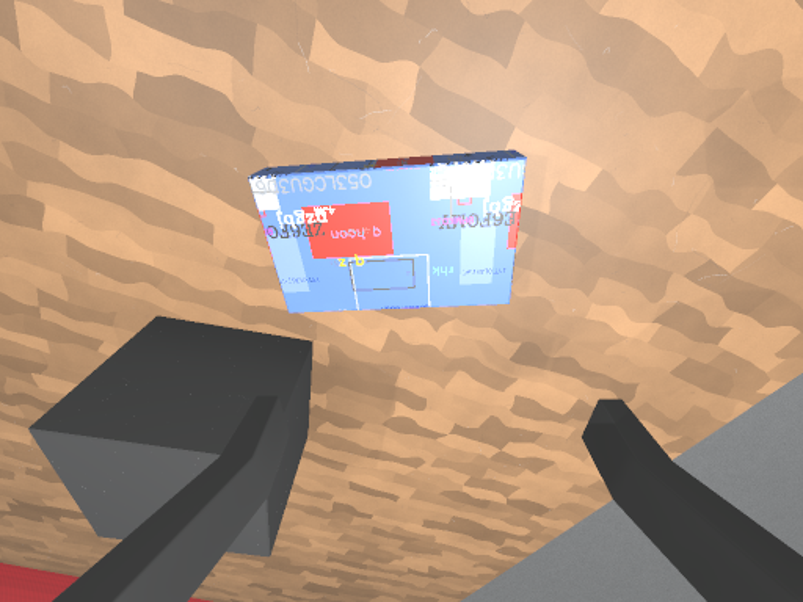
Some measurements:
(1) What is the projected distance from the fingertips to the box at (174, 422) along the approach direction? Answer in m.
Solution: Approximately 0.029 metres.
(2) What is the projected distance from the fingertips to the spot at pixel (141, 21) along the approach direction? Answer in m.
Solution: Approximately 0.100 metres.
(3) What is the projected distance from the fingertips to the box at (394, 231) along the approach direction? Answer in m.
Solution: Approximately 0.076 metres.
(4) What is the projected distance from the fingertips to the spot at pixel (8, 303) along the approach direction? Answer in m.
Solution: Approximately 0.103 metres.
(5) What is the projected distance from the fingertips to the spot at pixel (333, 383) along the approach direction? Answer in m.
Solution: Approximately 0.098 metres.
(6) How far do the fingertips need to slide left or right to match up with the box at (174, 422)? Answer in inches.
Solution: Left: 4.4 inches.
